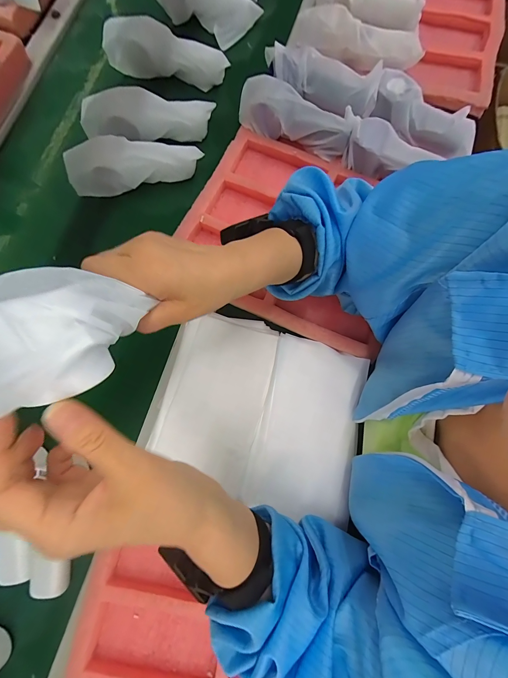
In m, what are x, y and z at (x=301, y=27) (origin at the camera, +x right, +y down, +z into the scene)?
(0.077, -0.480, 0.478)

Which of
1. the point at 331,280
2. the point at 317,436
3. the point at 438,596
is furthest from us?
the point at 317,436

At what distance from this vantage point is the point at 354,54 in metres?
0.496

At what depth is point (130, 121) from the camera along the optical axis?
0.468 m

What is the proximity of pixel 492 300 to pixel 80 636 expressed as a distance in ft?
1.752

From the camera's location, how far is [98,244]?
50.7 cm

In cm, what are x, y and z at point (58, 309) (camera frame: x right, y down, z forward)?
(-9.6, -1.3, 14.8)

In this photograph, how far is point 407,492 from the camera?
0.731 feet

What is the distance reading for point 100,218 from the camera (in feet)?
1.617

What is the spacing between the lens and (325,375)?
1.281ft

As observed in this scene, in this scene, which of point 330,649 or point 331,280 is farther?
point 331,280

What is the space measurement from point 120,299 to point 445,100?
632 millimetres

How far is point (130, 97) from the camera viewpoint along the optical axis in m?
0.457

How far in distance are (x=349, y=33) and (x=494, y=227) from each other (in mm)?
495

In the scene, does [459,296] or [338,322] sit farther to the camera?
[338,322]

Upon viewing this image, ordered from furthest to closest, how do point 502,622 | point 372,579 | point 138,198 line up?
point 138,198 > point 372,579 > point 502,622

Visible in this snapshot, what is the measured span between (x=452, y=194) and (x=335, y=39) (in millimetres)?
442

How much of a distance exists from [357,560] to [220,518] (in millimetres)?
167

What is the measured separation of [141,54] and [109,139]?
185mm

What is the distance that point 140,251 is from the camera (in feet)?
0.715

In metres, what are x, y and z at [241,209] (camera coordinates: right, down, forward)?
(-0.017, -0.196, 0.457)

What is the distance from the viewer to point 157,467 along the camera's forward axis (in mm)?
169
